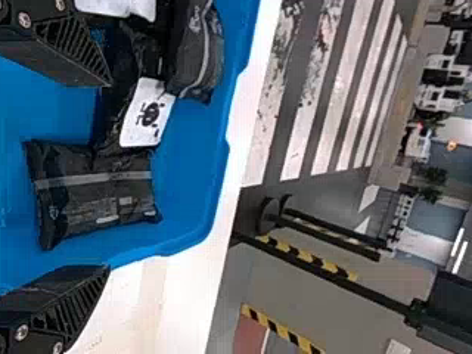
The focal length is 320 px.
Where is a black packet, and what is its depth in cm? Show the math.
Pixel: (93, 192)
Edge pixels: (36, 196), (151, 177)
Apparent size = √((151 - 36)² + (196 - 177)²) = 117 px
Physical size ≈ 10.6 cm
Distance from the camera = focal length · physical size / apparent size = 320 · 10.6 / 117 = 29.0 cm
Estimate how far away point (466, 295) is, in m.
1.335
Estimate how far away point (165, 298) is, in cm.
48.1
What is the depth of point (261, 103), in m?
2.064
